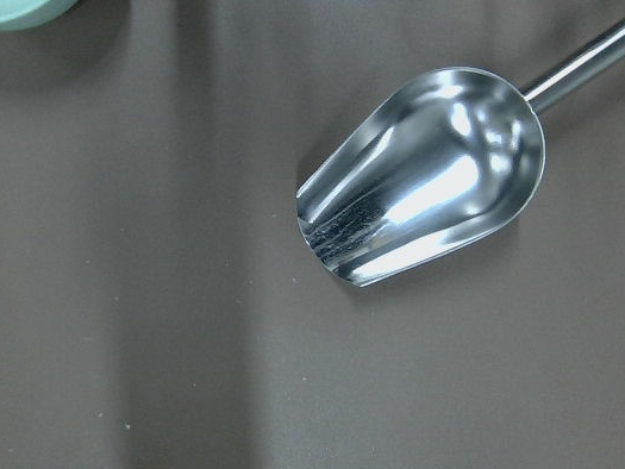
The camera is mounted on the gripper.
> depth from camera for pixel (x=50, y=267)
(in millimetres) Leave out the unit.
347
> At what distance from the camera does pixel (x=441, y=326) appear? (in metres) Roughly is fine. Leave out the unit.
0.34
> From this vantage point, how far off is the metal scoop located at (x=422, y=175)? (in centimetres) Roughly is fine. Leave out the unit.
32
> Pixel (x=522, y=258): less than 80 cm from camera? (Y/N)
Y
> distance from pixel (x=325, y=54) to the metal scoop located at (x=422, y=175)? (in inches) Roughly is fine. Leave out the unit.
4
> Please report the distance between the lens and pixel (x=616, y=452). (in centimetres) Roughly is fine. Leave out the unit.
34
